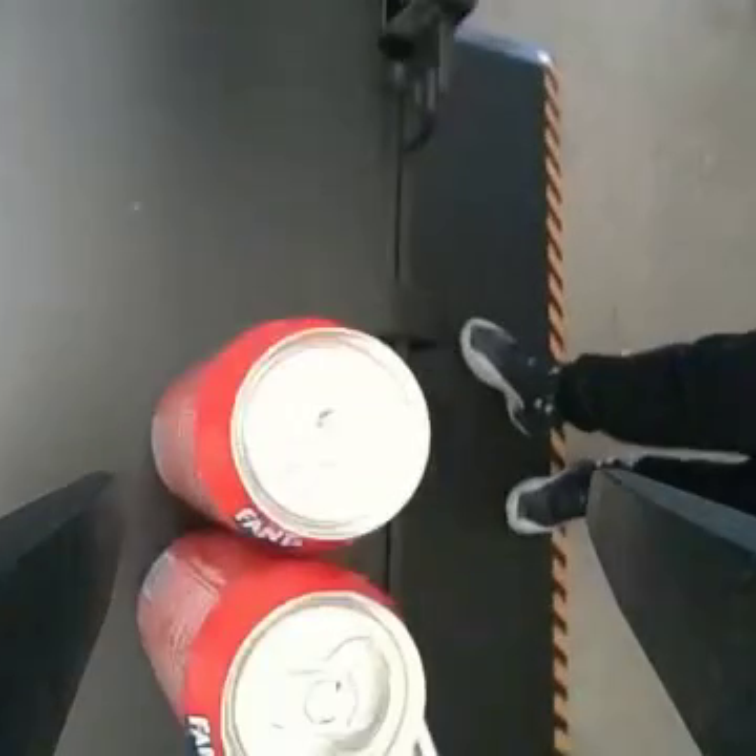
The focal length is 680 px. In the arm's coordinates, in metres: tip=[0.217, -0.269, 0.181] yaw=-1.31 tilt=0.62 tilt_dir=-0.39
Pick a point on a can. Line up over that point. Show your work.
Can: at (292, 421)
Going straight down, the gripper lands at: (238, 494)
Gap right in the picture ≈ 0.013 m
Gap up in the picture ≈ 0.018 m
Picture right, in the arm's axes = (cos(yaw), sin(yaw)) = (cos(-1.31), sin(-1.31)) = (0.258, -0.966)
Picture up, in the arm's axes = (-sin(yaw), cos(yaw)) = (0.966, 0.258)
Move = gap right × picture right + gap up × picture up = 0.013 × (0.258, -0.966) + 0.018 × (0.966, 0.258) = (0.021, -0.008) m
Target = tip + move = (0.217, -0.269) + (0.021, -0.008) = (0.238, -0.277) m
Distance to move = √(0.021² + (-0.008)²) = 0.022 m
Lined up to begin with (within 0.02 m)? 0.022 ≥ 0.02, so no
